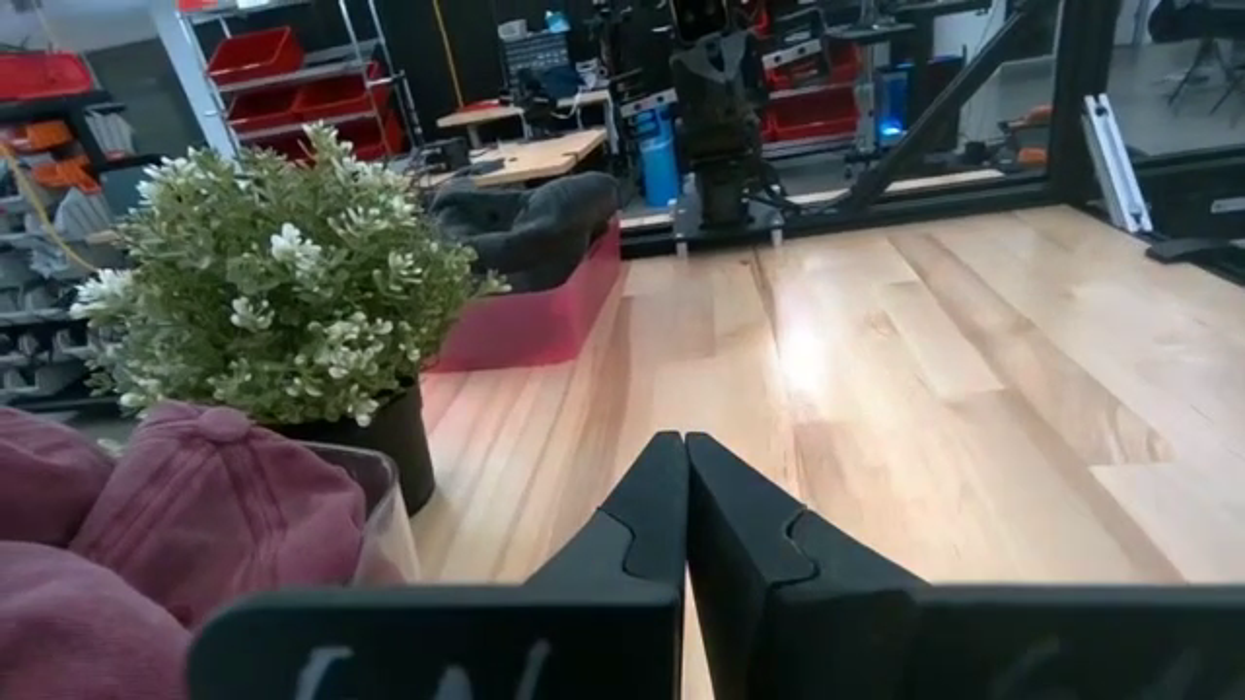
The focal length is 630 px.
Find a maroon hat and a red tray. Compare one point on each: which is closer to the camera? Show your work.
Maroon hat: pixel (226, 516), depth ≈ 22.6 cm
Red tray: pixel (516, 329), depth ≈ 51.6 cm
Comparison: 22.6 < 51.6
Closer: maroon hat
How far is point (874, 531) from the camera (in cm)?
30.6
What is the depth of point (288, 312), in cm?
27.9
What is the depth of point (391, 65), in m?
4.684
